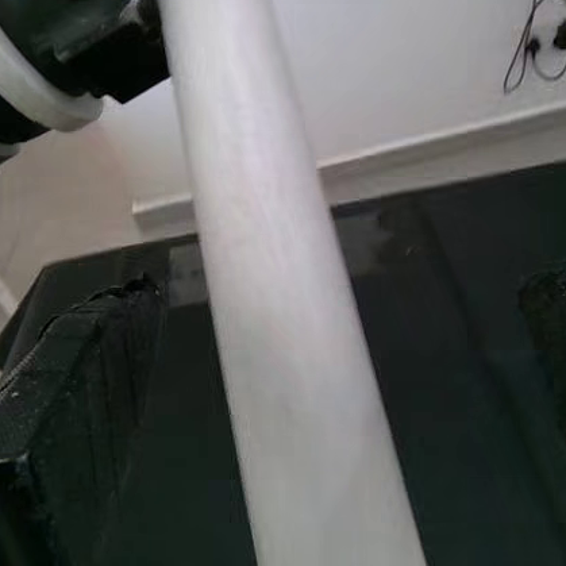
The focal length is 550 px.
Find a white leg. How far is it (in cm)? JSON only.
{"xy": [319, 468], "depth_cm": 10.4}
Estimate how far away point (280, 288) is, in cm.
11.9
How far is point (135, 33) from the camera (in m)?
0.141
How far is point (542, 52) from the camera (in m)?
1.300
